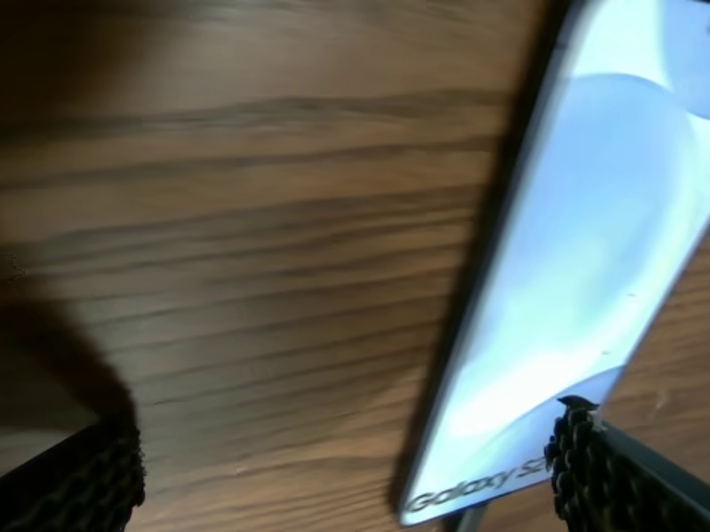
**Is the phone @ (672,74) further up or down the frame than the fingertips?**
Up.

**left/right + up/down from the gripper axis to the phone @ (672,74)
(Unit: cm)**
7 cm right / 7 cm up.

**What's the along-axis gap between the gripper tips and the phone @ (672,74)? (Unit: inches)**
About 1 in.

